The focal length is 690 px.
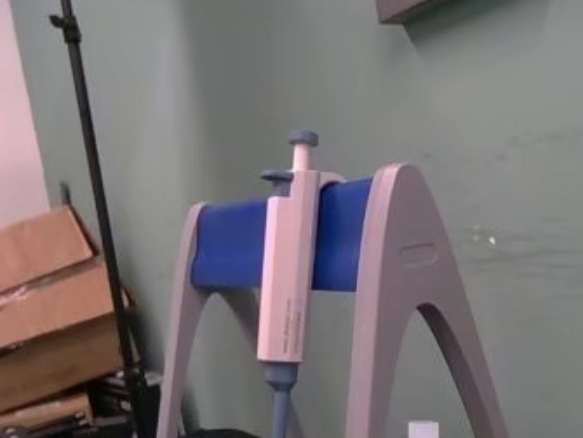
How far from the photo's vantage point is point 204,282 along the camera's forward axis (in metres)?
0.588

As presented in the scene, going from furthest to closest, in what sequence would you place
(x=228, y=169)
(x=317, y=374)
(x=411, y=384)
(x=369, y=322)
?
(x=228, y=169), (x=317, y=374), (x=411, y=384), (x=369, y=322)

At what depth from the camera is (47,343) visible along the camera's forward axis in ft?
5.877

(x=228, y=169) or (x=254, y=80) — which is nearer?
(x=254, y=80)

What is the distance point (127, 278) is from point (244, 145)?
2.713 ft

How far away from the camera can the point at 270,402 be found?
1387 mm

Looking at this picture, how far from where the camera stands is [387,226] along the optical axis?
0.374 metres

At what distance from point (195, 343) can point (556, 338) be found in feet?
3.588

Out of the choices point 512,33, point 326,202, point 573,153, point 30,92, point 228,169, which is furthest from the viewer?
point 30,92

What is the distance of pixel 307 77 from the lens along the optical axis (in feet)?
3.620

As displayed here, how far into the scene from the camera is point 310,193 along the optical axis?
43.3 centimetres

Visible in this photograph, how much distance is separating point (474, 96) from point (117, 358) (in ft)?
4.451

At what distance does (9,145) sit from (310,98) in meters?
1.801

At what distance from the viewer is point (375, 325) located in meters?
0.367

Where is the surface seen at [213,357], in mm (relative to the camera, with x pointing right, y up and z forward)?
(-181, -325, 1612)

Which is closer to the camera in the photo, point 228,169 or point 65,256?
point 228,169

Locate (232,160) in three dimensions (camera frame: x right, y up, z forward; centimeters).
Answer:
(-10.9, 10.8, 135.5)

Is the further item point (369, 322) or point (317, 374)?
point (317, 374)

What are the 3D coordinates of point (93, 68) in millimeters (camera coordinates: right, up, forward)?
(-518, 393, 1951)

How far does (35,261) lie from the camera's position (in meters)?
1.824

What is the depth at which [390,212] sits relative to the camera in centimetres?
37.5

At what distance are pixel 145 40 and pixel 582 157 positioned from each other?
45.99 inches

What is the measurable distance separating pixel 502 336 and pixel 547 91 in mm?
295
